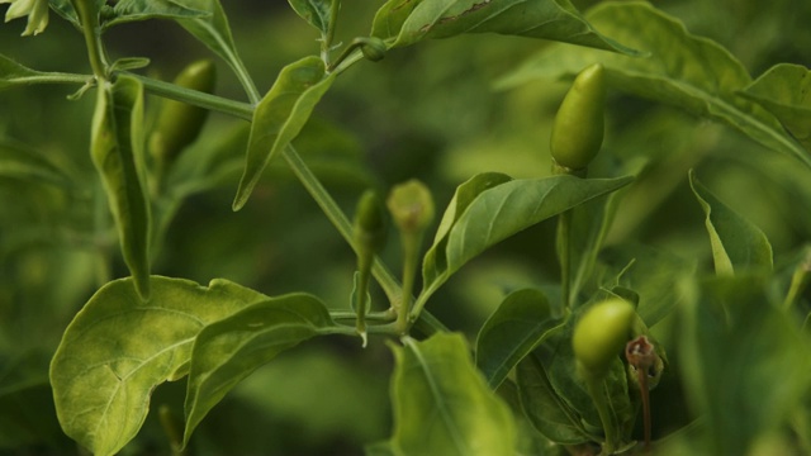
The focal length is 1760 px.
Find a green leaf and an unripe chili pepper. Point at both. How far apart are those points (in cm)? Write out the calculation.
Green leaf: at (123, 171), depth ~ 31.6 cm
Unripe chili pepper: at (581, 120), depth ~ 34.4 cm
Offset across the image ~ 8.6 cm
Depth offset = 34.4 - 31.6 = 2.8 cm
Straight-line distance = sqrt(offset across the image**2 + depth offset**2) = sqrt(8.6**2 + 2.8**2) = 9.0 cm
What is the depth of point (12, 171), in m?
0.447
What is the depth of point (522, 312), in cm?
35.0
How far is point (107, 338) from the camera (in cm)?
34.7
